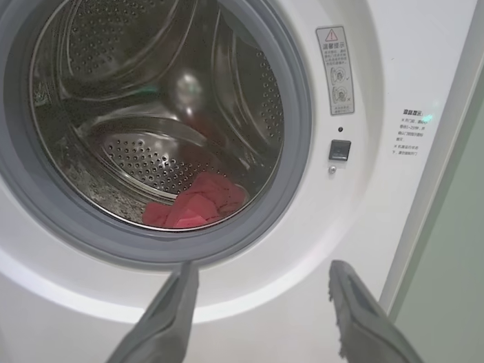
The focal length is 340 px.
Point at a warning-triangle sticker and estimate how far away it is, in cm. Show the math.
Position in the image: (334, 69)
Opposite edges: (329, 27), (345, 114)
Span in the image = √((345 - 329)² + (114 - 27)²) = 88 px
Actual span ≈ 8.2 cm
Depth = focal length · actual span / span in the image = 340 · 8.2 / 88 = 31.7 cm
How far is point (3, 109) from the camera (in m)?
0.319
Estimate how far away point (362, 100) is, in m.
0.345
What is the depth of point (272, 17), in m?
0.300
